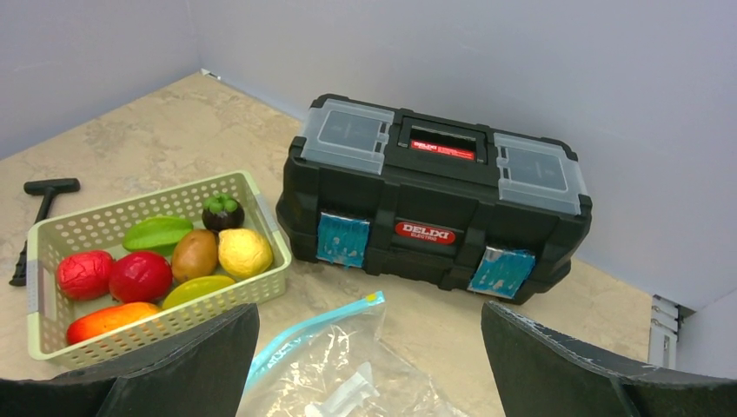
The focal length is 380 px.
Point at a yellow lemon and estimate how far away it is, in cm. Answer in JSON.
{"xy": [244, 249], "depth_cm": 53.3}
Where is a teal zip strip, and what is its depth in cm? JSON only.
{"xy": [277, 349], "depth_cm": 44.8}
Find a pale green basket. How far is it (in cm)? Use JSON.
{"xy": [85, 230], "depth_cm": 53.9}
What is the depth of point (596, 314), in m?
0.61
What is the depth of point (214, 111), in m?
0.85
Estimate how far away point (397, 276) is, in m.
0.61
